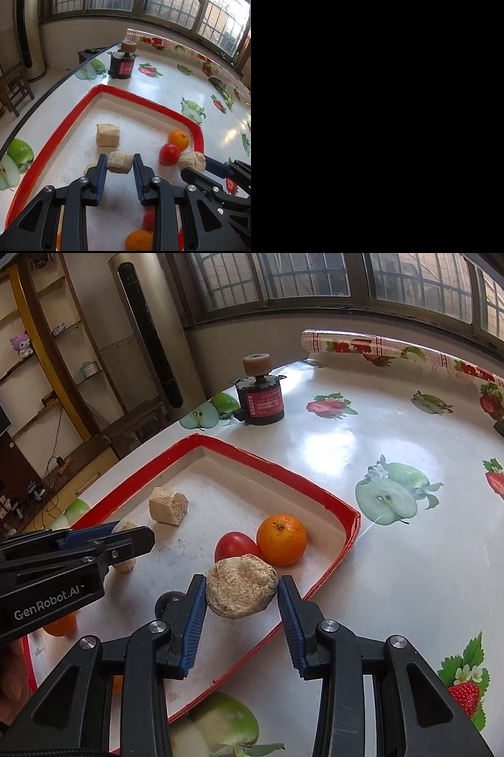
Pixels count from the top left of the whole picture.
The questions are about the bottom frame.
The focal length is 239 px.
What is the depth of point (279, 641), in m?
0.135
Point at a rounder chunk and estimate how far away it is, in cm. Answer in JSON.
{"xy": [241, 592], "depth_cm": 10.9}
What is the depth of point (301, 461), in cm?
23.5
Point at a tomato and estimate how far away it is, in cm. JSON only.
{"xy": [235, 545], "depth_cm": 15.6}
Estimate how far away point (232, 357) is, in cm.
148.3
